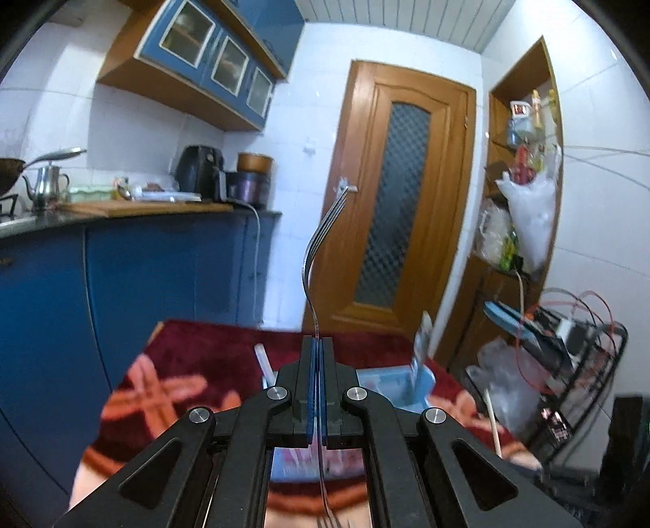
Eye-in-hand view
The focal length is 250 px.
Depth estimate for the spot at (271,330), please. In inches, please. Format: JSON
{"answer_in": 19.6}
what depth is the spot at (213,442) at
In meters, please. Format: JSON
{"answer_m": 0.059}
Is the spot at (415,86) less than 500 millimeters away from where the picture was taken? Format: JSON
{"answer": false}
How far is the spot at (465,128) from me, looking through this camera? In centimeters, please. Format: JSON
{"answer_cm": 117.2}
